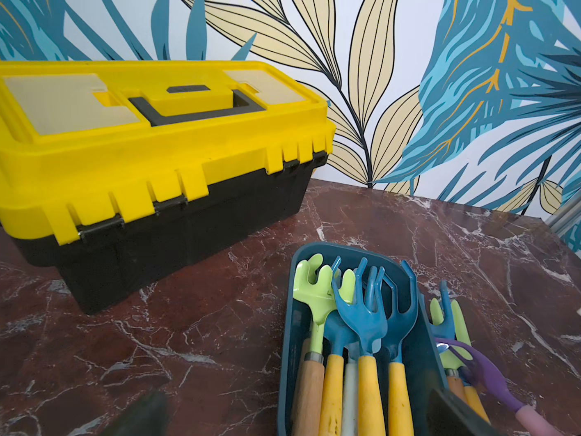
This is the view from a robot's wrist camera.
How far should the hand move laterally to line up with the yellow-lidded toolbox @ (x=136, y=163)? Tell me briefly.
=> 12.7 cm left to line up with the yellow-lidded toolbox.
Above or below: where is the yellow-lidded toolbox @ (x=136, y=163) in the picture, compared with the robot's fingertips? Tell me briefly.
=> The yellow-lidded toolbox @ (x=136, y=163) appears above the robot's fingertips in the picture.
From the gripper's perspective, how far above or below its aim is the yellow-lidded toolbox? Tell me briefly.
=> 4.4 cm up in the wrist view.
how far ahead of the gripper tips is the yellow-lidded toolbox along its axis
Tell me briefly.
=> Around 16.2 cm forward.
